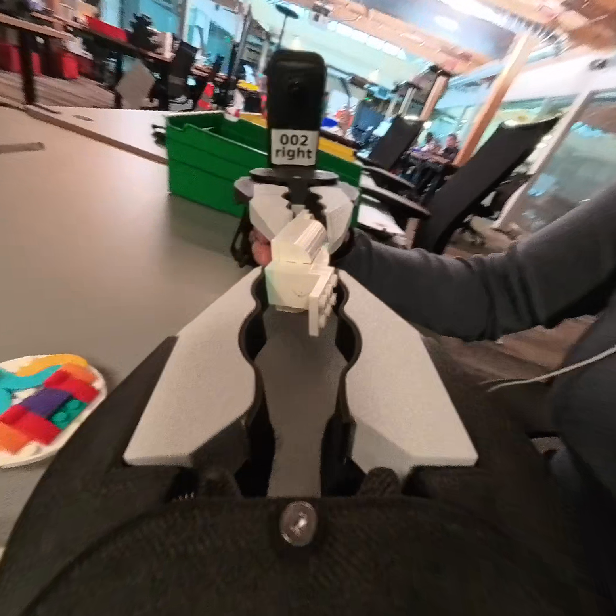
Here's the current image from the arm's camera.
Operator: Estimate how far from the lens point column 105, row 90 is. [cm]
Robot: 480.6 centimetres
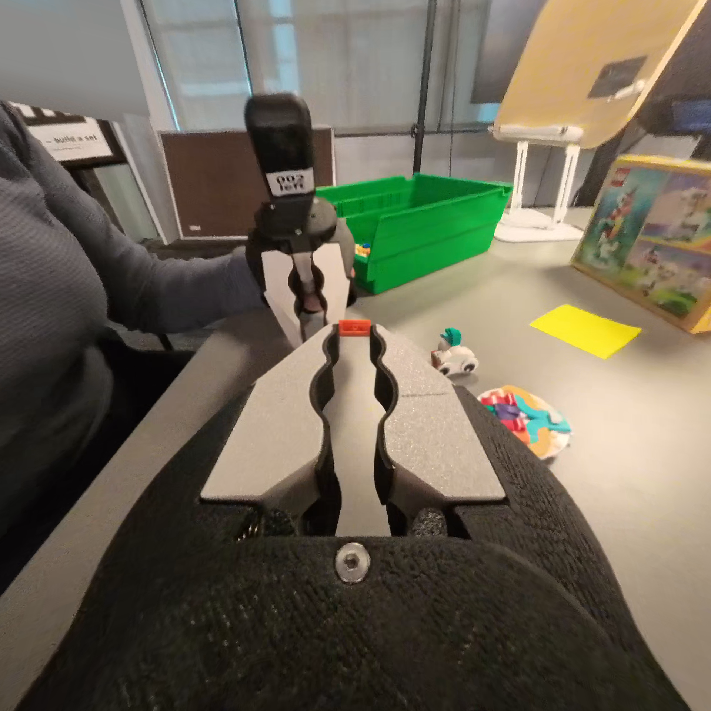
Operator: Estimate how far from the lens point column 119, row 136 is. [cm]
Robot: 233.1 centimetres
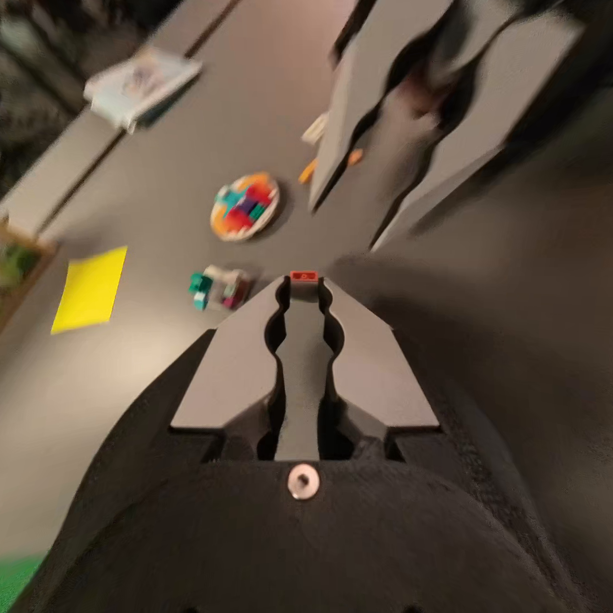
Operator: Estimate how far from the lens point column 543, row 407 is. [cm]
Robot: 12.4 centimetres
